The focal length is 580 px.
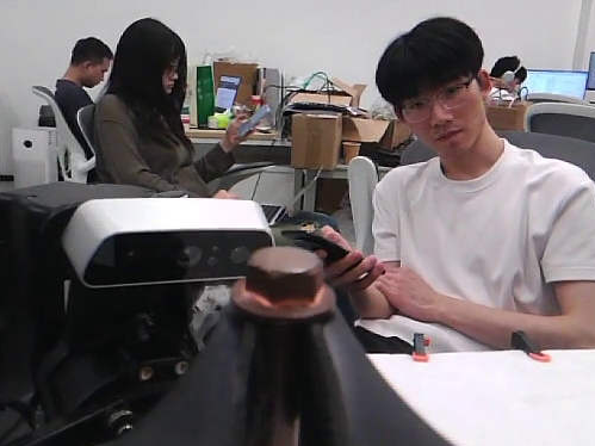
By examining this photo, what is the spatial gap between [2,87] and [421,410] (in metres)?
3.391

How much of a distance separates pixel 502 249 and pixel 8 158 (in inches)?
124.74

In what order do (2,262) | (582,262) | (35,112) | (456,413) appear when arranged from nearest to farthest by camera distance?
(2,262) → (456,413) → (582,262) → (35,112)

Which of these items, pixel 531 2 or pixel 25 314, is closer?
pixel 25 314

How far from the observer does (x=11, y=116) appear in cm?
329.6

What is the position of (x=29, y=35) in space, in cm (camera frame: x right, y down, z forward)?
(-152.8, -107.0, 321.6)

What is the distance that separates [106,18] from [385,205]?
8.933 ft

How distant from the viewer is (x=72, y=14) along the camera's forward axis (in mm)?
3218

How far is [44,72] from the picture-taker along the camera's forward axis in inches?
128.81

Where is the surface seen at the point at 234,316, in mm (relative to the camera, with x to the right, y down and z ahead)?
(-11, 16, 99)

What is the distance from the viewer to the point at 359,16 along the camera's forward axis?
3.414 metres

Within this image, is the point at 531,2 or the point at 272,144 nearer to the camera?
the point at 272,144

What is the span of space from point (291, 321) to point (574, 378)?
0.630 m

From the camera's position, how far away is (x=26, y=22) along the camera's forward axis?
3196 mm

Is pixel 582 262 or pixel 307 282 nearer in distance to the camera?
pixel 307 282

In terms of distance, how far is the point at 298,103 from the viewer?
2.292 meters

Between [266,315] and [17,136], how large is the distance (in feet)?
11.369

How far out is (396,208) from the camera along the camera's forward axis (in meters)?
1.097

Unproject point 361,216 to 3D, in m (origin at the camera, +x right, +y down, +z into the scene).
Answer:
(0.158, -0.016, 1.413)

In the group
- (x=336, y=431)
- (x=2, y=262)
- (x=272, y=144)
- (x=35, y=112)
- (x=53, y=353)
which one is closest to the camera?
(x=336, y=431)

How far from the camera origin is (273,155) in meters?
2.271

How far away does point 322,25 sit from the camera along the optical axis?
133.81 inches

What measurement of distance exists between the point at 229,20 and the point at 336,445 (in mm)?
3493
